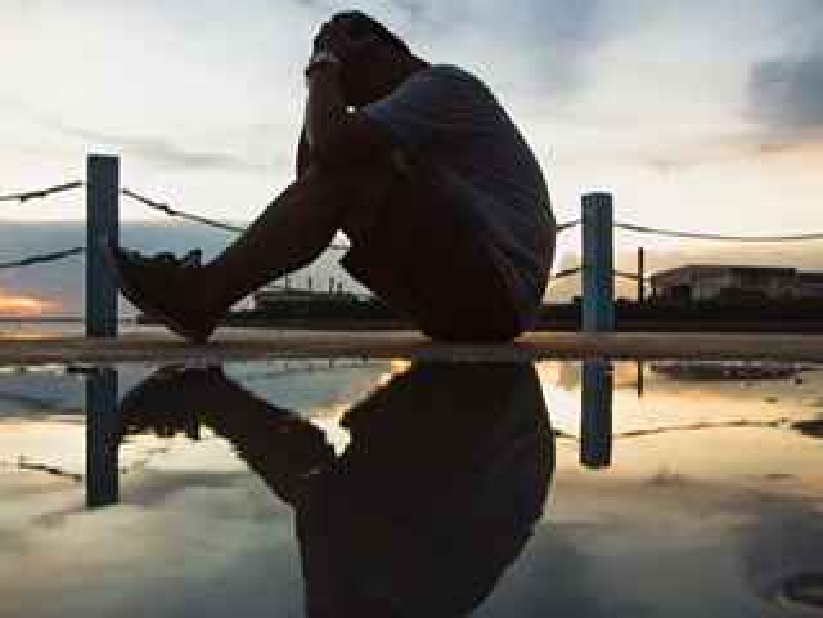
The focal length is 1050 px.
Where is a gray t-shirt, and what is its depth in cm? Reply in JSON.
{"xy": [477, 168], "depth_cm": 236.1}
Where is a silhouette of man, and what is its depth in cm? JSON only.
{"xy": [384, 196], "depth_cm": 223.6}
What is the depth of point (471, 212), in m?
2.302
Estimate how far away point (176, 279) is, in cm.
237.5
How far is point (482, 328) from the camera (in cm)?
266.4
